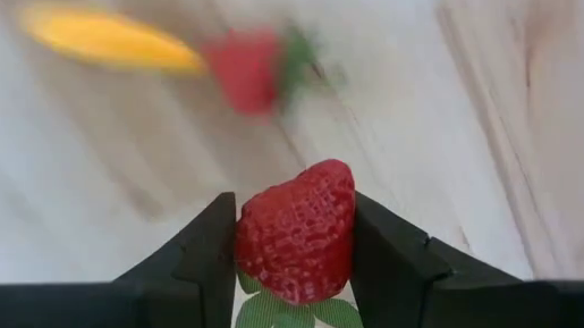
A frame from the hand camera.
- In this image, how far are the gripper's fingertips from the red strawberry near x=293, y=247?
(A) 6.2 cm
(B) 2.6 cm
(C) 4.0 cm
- B
